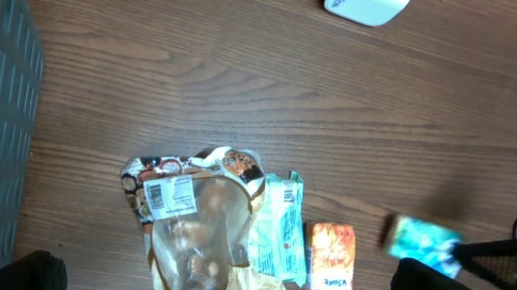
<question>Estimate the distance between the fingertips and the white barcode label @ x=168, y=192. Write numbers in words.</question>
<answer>Twenty-five centimetres</answer>
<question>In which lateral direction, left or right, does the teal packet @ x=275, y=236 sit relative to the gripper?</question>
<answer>Right</answer>
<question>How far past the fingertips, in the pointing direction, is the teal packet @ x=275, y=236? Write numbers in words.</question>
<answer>Twenty-three centimetres</answer>
